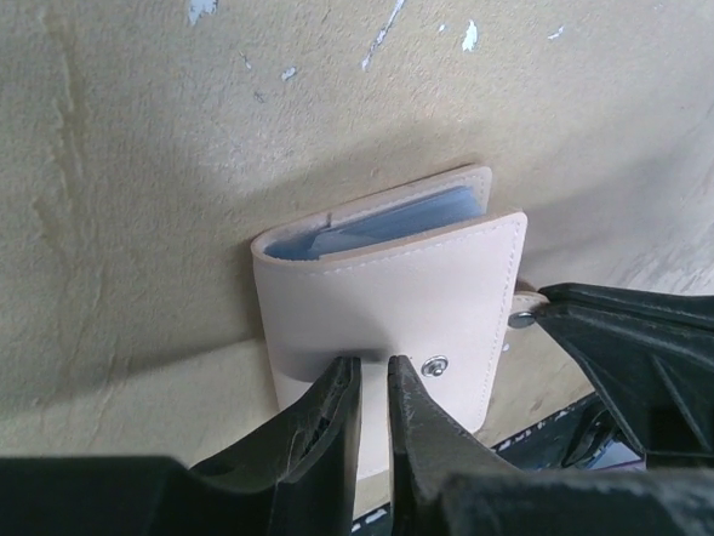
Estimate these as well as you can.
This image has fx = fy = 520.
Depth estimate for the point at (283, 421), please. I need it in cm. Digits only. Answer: 9.4
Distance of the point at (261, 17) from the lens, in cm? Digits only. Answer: 10.3
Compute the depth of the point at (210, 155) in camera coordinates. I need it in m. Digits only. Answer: 0.113
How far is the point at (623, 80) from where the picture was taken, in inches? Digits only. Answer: 7.4
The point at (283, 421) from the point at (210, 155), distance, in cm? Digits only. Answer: 5.7
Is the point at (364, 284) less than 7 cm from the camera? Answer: no
